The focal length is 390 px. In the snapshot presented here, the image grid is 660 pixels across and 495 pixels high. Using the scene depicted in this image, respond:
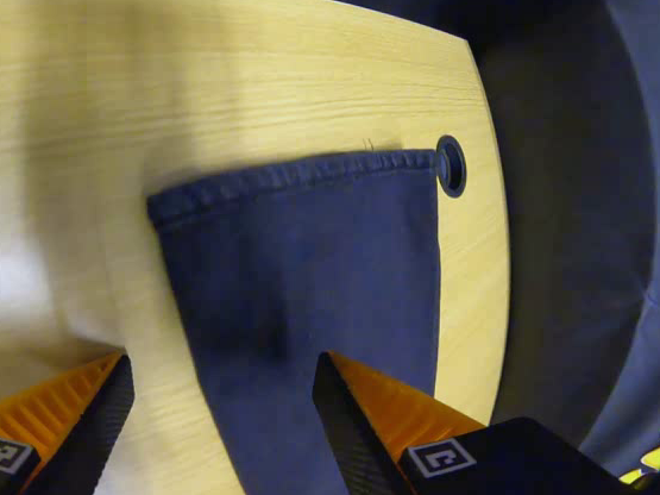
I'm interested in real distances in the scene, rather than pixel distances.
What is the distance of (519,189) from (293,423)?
35.9 cm

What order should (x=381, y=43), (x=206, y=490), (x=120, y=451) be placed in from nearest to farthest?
(x=120, y=451), (x=206, y=490), (x=381, y=43)

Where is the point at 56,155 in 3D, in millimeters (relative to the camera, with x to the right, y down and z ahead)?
(-98, -37, 108)

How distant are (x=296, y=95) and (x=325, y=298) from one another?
122 millimetres

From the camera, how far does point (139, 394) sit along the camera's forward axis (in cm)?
13.9

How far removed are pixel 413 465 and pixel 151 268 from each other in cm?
12.4

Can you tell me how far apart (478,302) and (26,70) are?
16.04 inches

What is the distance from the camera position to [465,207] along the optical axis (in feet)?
1.09

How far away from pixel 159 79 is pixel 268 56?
0.211 feet

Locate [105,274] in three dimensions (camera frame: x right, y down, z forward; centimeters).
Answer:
(-8.5, 1.3, 12.7)

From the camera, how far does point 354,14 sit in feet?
0.72

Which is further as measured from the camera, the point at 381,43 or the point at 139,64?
the point at 381,43

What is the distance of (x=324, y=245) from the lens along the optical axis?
193 mm

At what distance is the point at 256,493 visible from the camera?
0.603 feet

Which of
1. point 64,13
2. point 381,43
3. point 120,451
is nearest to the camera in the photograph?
point 64,13

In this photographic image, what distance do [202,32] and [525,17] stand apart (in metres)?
0.36

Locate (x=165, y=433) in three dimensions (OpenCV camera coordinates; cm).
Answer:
(-7.0, 10.2, 14.8)

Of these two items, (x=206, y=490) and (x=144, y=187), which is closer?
(x=144, y=187)

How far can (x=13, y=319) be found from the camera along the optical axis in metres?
0.10

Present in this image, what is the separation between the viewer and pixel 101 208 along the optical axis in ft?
0.41

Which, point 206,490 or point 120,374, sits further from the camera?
point 206,490

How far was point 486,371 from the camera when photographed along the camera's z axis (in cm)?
42.5

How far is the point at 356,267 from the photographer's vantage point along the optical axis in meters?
0.21
